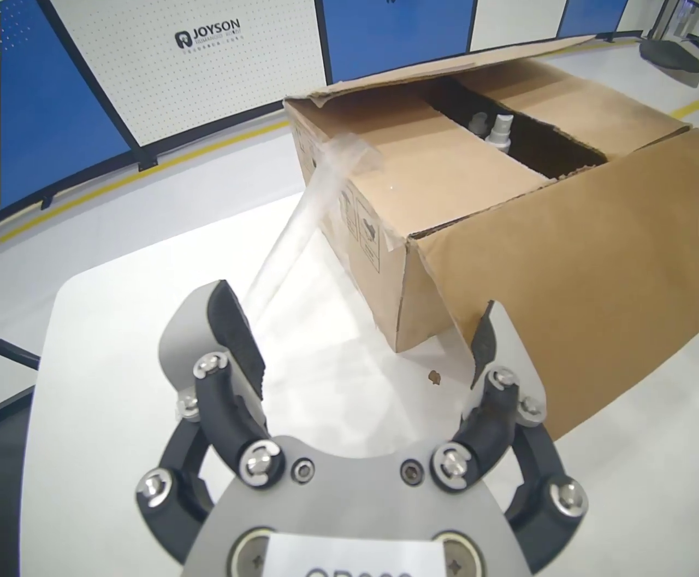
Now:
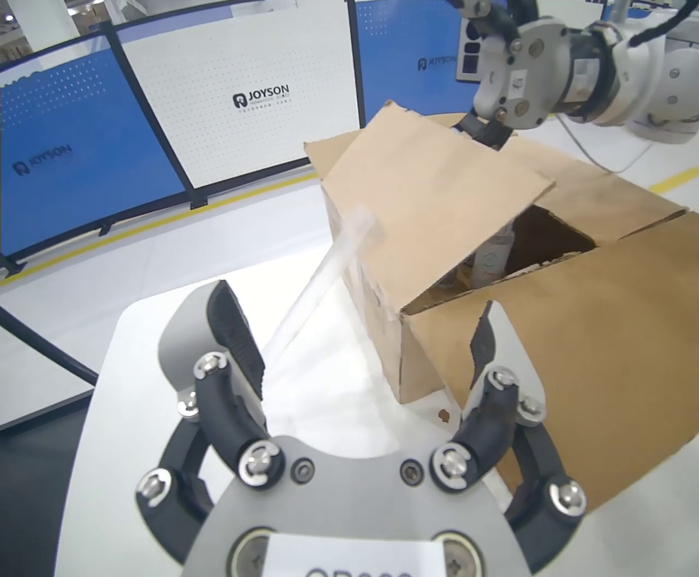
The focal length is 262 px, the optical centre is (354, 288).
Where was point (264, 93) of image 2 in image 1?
[211, 29]
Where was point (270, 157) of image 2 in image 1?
[225, 106]
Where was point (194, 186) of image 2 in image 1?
[140, 143]
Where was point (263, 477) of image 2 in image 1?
on the gripper
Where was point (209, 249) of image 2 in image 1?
[167, 215]
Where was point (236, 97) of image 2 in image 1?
[178, 36]
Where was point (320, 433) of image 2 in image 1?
[308, 394]
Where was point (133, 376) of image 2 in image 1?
[84, 354]
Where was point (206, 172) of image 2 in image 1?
[151, 127]
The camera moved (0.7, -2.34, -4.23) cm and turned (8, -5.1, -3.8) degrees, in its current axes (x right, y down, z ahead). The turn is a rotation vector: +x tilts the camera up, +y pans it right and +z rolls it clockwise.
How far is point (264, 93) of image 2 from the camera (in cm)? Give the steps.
Match in image 1: (211, 29)
Lens distortion: too large to triangulate
Estimated depth ~ 178.4 cm
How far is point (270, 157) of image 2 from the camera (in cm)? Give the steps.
Match in image 1: (225, 106)
Lens distortion: too large to triangulate
Estimated depth ~ 207.6 cm
